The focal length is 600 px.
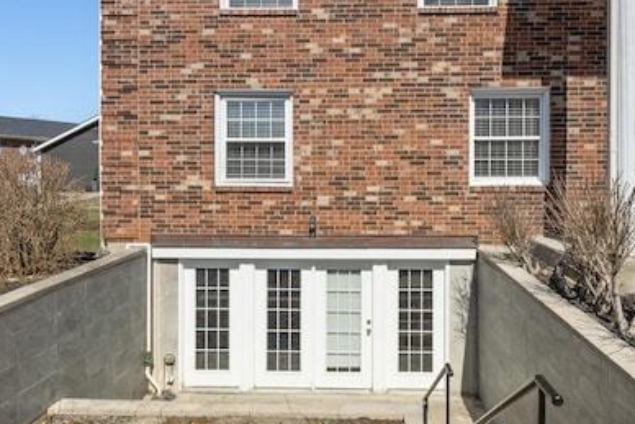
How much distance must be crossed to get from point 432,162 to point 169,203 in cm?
405

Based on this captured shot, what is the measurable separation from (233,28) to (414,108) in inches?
119

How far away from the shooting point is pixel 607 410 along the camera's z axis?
12.3 feet

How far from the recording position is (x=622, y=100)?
708cm

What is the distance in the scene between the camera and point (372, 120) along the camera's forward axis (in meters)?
8.97

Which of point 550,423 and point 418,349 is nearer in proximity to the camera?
point 550,423

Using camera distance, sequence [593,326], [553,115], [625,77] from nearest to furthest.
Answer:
[593,326], [625,77], [553,115]

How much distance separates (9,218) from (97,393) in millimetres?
2477

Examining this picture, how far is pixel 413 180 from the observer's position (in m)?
8.99

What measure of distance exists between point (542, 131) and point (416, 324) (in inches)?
137

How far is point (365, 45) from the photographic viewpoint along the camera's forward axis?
8.90 meters

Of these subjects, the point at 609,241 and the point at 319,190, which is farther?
the point at 319,190

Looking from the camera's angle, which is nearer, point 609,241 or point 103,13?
point 609,241

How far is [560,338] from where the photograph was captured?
15.7 feet

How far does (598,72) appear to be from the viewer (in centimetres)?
864

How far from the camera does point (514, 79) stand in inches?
345

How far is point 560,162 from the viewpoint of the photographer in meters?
8.78

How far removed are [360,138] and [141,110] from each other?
133 inches

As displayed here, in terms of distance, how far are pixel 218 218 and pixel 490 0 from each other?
5.27 metres

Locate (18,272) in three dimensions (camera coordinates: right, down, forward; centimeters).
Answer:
(-376, 75, 786)

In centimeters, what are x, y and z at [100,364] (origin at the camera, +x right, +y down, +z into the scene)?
(-274, 192, 788)

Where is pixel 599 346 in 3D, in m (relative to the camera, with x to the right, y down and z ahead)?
(1.88, 0.89, 3.94)

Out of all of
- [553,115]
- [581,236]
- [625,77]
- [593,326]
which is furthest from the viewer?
[553,115]
